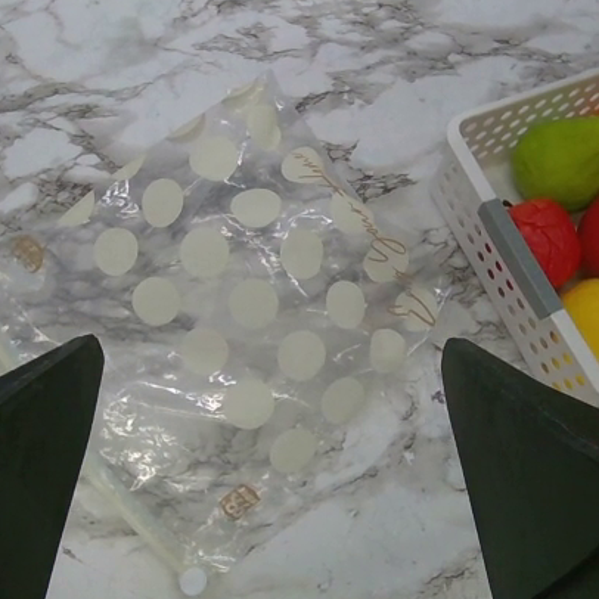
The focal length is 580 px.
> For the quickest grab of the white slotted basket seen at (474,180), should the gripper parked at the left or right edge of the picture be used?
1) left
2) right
2)
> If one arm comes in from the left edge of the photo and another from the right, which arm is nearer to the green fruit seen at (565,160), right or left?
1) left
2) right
2)
